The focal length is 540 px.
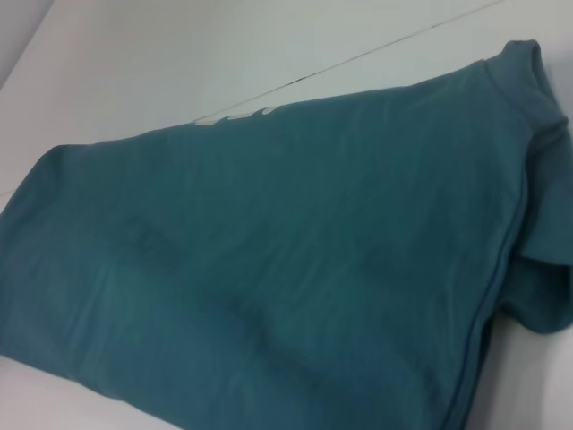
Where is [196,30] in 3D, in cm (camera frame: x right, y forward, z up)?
(-10.7, 61.5, 21.1)

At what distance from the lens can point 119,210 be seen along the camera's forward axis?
493 millimetres

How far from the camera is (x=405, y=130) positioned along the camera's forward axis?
0.337 m

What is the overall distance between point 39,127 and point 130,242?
0.392 m

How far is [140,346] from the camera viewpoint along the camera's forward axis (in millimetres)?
374

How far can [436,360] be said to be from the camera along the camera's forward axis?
0.817 feet

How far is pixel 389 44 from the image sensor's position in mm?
399

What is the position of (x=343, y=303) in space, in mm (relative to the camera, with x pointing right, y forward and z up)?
(28, 294, -47)

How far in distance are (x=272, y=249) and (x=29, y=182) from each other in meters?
0.426

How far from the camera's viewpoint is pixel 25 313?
1.600 ft

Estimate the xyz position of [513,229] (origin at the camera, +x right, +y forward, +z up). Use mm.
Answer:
(103, 255, -6)

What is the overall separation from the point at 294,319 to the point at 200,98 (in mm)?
287

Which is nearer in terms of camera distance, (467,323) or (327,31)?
(467,323)

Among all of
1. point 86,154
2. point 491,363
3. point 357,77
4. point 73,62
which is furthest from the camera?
point 73,62

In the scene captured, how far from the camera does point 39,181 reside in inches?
24.91

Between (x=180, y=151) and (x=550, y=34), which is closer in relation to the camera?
(x=550, y=34)

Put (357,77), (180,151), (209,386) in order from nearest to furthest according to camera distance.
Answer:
(209,386) < (357,77) < (180,151)

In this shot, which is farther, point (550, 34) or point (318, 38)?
point (318, 38)

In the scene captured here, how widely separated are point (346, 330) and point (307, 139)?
157 millimetres

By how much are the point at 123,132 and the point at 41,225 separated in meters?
0.128

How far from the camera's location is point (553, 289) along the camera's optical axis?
24.0 centimetres

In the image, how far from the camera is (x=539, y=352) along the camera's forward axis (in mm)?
238

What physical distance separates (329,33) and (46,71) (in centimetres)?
60.6
